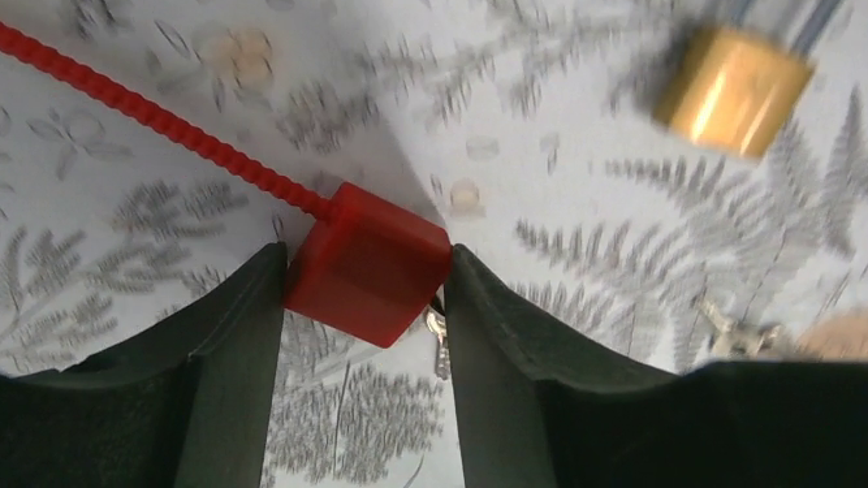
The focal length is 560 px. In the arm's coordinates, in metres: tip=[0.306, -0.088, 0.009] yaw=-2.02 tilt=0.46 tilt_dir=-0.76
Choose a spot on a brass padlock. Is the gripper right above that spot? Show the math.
Brass padlock: pixel (738, 85)
Going straight down, the gripper lands at: (366, 252)
Error right in the picture ≈ 0.086 m
Error up in the picture ≈ 0.046 m
Picture right, in the arm's axes = (cos(yaw), sin(yaw)) = (cos(-2.02), sin(-2.02)) = (-0.434, -0.901)
Picture up, in the arm's axes = (-sin(yaw), cos(yaw)) = (0.901, -0.434)
Move = error right × picture right + error up × picture up = 0.086 × (-0.434, -0.901) + 0.046 × (0.901, -0.434) = (0.004, -0.097) m
Target = tip + move = (0.306, -0.088) + (0.004, -0.097) = (0.310, -0.185) m
Distance to move = √(0.004² + (-0.097)²) = 0.097 m
Lined up (within 0.02 m)? 0.097 ≥ 0.02, so no
